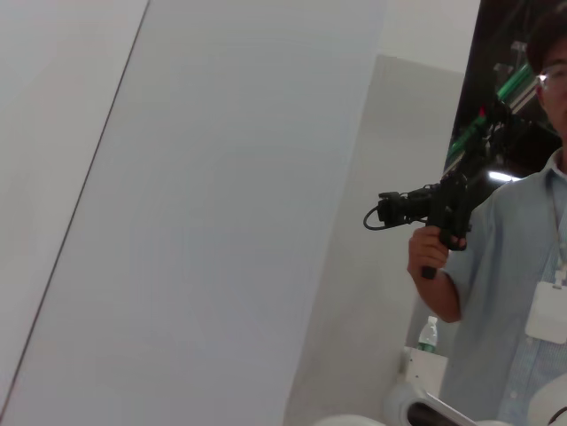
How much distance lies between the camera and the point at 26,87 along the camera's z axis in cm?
62.2

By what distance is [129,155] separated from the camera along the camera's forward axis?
0.829 m

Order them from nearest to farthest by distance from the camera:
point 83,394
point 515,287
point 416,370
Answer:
point 83,394, point 515,287, point 416,370

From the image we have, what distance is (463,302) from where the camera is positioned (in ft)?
3.413

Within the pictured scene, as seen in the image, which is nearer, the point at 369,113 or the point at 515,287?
the point at 515,287

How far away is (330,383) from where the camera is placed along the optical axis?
1648 mm

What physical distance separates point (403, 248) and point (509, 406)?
92.6 centimetres

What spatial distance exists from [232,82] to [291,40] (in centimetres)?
11.7

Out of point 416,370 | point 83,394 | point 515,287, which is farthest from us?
point 416,370

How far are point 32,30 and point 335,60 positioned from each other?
1.491 ft

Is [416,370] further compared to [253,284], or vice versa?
[416,370]

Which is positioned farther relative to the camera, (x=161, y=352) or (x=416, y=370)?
(x=416, y=370)

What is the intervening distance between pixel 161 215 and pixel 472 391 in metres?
0.593

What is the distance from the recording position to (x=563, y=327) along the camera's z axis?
80.1 cm

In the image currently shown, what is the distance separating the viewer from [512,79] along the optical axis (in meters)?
3.883

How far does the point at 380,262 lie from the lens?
172.7 cm

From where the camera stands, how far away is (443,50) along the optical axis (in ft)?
6.112

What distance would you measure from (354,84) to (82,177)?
0.448 m

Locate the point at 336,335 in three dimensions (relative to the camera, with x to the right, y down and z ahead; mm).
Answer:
(182, 373, 1675)

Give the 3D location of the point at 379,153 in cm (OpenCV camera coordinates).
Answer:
(33.6, -20.6, 177.8)

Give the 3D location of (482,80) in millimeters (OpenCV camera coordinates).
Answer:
(1574, -1041, 4187)

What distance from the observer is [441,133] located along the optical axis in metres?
1.808

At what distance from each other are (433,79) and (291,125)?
1153mm
